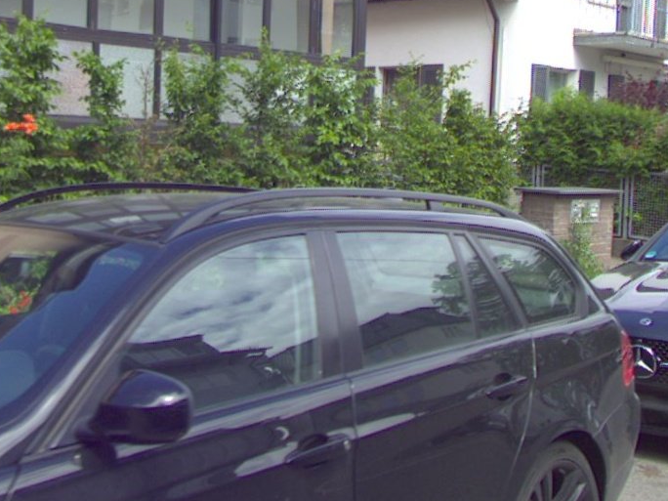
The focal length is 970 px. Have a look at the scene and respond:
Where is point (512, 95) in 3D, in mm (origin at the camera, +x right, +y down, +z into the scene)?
(3399, -2946, 19453)

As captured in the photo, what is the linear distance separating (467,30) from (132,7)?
887 cm

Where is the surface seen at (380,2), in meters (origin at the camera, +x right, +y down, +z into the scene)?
(0.98, -5.27, 21.42)

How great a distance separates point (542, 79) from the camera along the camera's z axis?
65.3 feet

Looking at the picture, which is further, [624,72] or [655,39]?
[624,72]

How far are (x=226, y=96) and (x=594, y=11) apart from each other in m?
15.3

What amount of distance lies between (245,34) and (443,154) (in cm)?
581

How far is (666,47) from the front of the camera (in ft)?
73.3

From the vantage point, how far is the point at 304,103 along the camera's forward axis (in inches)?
341

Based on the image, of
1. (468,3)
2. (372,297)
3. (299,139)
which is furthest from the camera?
(468,3)

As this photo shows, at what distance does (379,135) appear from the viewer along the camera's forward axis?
373 inches

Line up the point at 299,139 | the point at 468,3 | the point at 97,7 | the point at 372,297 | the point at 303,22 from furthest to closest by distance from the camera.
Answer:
1. the point at 468,3
2. the point at 303,22
3. the point at 97,7
4. the point at 299,139
5. the point at 372,297

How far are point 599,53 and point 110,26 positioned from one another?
1230 centimetres

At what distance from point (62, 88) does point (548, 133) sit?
1130 cm

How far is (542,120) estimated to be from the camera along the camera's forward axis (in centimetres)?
1644

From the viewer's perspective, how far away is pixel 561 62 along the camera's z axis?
813 inches

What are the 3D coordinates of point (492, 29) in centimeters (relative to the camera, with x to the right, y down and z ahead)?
(309, -423, 1964)

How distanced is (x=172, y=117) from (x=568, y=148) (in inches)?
394

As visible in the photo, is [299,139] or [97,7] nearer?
[299,139]

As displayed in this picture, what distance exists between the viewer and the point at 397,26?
2114 centimetres

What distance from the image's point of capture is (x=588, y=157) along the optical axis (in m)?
16.0

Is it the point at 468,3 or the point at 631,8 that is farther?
the point at 631,8

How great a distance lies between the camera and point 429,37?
20629 mm
